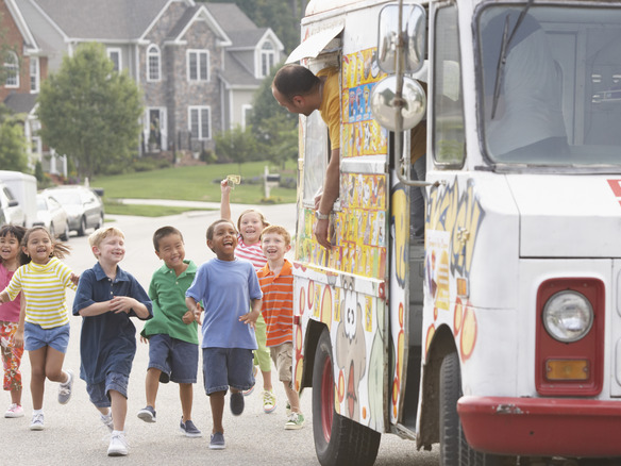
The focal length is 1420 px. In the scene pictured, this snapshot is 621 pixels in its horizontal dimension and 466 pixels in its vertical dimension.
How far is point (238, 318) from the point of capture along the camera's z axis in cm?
917

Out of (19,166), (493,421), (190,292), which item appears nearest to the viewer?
(493,421)

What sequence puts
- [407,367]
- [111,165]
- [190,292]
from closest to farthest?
[407,367] < [190,292] < [111,165]

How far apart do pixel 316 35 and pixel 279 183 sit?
5902 cm

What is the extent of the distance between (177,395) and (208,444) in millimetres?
2267

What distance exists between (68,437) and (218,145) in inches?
2556

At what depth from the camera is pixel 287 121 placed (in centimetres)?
7522

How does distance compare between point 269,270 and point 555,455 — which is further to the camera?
point 269,270

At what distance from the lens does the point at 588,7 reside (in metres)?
5.99

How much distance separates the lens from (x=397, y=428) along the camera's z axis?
6864 mm

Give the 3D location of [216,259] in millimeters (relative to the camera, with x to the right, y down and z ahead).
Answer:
(-623, 172, 9404)

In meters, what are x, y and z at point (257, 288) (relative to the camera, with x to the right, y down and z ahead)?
(-0.34, 0.36, 9.27)

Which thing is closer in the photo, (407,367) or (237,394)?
(407,367)

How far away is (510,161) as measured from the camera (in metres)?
5.77

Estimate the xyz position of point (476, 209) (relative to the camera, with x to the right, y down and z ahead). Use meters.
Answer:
(0.65, -0.09, 5.54)

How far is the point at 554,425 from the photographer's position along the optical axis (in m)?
5.29

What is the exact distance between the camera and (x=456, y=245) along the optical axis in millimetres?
5794

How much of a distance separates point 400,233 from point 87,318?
3.14 meters

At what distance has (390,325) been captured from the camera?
22.9 ft

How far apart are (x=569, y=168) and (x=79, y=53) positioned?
58.6 m

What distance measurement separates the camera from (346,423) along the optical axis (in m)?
7.95

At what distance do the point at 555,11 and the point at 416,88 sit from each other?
68 cm
